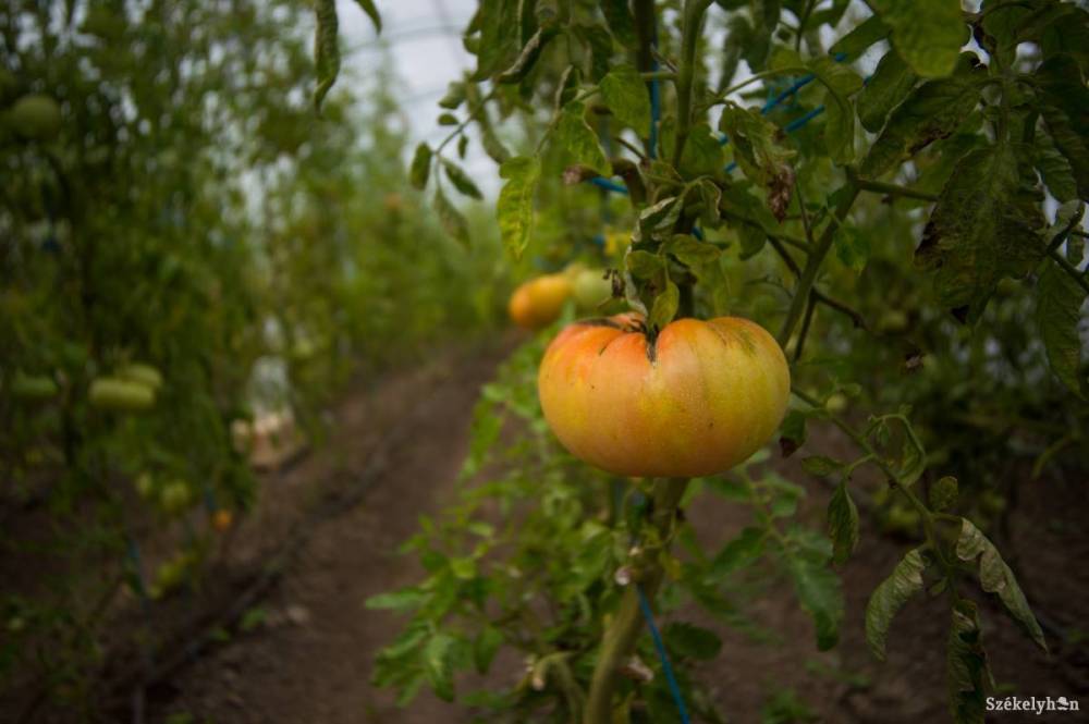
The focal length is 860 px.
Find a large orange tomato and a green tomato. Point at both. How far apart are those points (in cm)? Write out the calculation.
Large orange tomato: at (663, 394), depth ≈ 38.1 cm
Green tomato: at (120, 394), depth ≈ 91.6 cm
Gap across the image ≈ 50.4 cm
Depth gap = 91.6 - 38.1 = 53.5 cm
Straight-line distance = √(gap across the image² + depth gap²) = √(50.4² + 53.5²) = 73.5 cm
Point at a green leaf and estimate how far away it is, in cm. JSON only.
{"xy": [982, 229], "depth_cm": 34.1}
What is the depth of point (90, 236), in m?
0.943
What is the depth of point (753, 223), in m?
0.430
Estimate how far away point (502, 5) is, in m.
0.423
